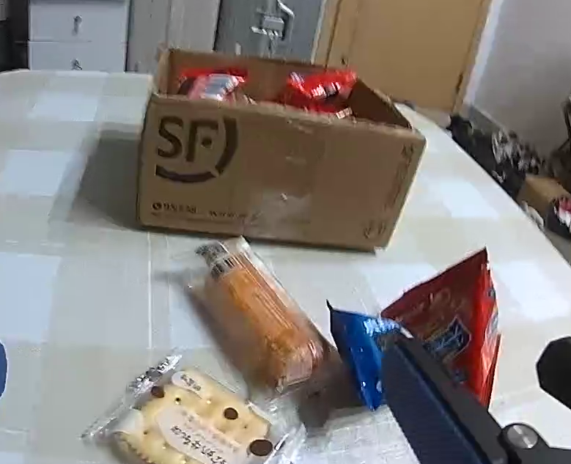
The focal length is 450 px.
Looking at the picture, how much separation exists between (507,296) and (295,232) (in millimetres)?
208

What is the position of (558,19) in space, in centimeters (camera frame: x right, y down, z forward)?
(165.1, -115.2, 204.4)

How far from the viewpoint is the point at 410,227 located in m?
0.428

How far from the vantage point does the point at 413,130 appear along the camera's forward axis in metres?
0.321

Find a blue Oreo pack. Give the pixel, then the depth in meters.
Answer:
[360, 352], 0.219 meters

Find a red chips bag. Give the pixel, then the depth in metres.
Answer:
[455, 320], 0.264 metres

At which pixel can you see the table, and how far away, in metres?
(1,217), 0.290 metres

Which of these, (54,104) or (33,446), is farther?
(54,104)

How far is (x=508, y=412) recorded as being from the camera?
0.266 metres

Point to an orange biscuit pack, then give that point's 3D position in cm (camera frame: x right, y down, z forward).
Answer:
(256, 316), at (-1.5, 4.6, 24.6)

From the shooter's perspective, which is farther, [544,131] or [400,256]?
[544,131]

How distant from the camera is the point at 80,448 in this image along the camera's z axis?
0.589ft

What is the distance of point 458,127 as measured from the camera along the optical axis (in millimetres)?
2303

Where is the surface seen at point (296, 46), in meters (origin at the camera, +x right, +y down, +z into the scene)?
(0.063, -0.713, 1.652)

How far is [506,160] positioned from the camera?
77.46 inches

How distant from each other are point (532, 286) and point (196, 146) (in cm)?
34.3

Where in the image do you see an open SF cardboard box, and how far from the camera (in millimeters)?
[278, 169], 309 millimeters

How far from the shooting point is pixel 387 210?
13.76 inches

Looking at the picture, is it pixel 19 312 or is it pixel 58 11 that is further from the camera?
pixel 58 11

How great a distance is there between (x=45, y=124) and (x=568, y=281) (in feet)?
1.944

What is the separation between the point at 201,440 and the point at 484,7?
10.241ft

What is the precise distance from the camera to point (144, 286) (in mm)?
277
